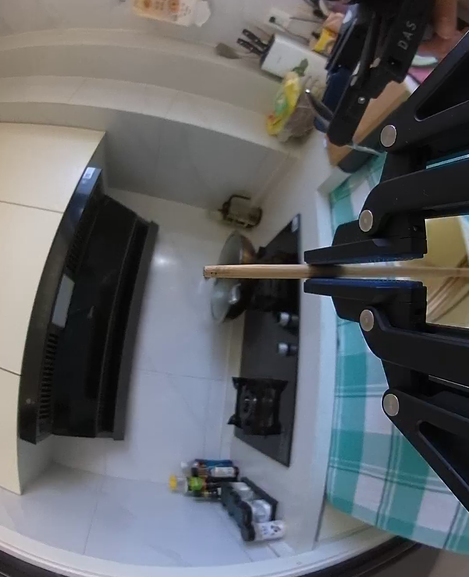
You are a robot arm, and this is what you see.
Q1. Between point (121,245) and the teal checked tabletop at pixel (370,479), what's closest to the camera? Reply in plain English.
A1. For point (121,245) versus the teal checked tabletop at pixel (370,479), closer to the camera is the teal checked tabletop at pixel (370,479).

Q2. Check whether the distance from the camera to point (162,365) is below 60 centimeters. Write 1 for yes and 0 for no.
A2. 0

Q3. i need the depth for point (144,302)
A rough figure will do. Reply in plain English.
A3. Measured from the camera, point (144,302) is 108 centimeters away.

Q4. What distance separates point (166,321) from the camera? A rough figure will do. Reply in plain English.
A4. The depth at point (166,321) is 109 centimeters.

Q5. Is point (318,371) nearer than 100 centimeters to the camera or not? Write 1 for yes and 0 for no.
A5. 1

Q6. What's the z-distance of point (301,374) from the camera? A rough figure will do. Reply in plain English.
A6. Measured from the camera, point (301,374) is 65 centimeters away.

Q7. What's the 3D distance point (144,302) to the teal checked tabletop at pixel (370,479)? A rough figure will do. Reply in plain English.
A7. Measured in 3D, the distance from point (144,302) to the teal checked tabletop at pixel (370,479) is 99 centimeters.

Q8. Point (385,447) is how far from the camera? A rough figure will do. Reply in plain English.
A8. The estimated depth of point (385,447) from the camera is 40 centimeters.

